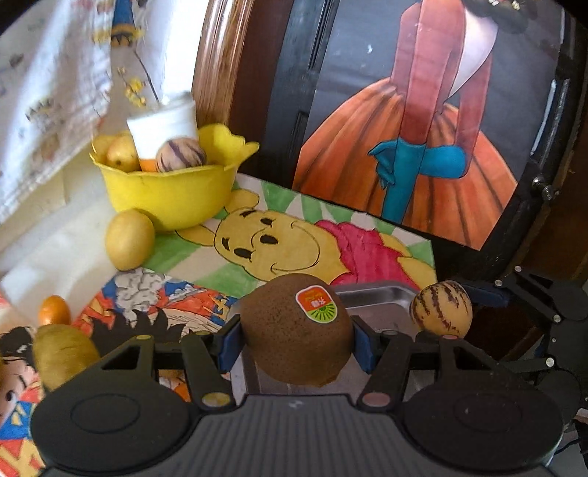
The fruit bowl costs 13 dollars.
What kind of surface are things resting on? A colourful cartoon-print cloth
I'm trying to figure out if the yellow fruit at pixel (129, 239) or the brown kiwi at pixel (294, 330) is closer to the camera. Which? the brown kiwi
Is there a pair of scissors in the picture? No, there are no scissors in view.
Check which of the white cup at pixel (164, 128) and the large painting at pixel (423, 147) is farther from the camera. the large painting
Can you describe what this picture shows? A black gripper is close to a round brown fruit with a sticker, with a yellow bowl, a white cup and other fruit on a cartoon-print cloth behind it.
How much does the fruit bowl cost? The fruit bowl costs 13 dollars.
